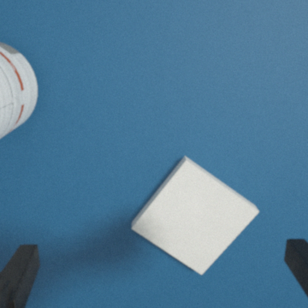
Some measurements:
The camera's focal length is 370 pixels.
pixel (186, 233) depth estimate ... 24.0 cm
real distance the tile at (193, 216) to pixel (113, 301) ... 9.0 cm
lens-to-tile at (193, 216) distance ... 23.6 cm
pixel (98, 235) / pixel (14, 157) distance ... 7.5 cm
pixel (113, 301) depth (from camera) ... 26.5 cm
